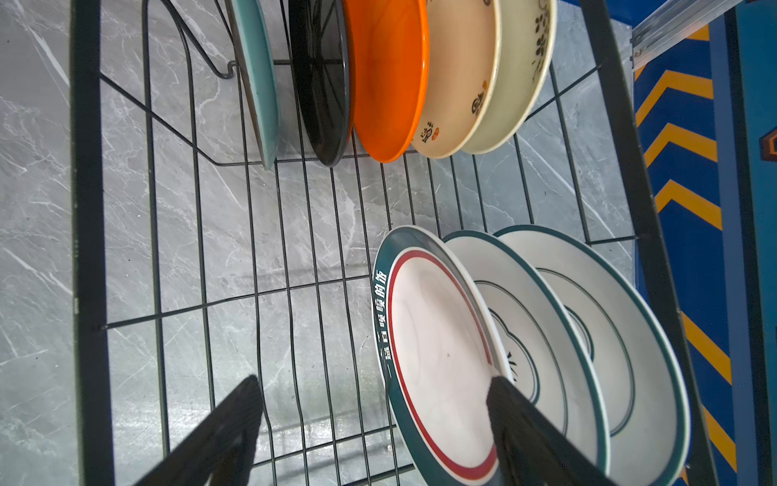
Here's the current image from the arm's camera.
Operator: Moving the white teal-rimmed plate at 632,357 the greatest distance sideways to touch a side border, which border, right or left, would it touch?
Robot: Left
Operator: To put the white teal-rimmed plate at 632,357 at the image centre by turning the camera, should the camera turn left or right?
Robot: Right
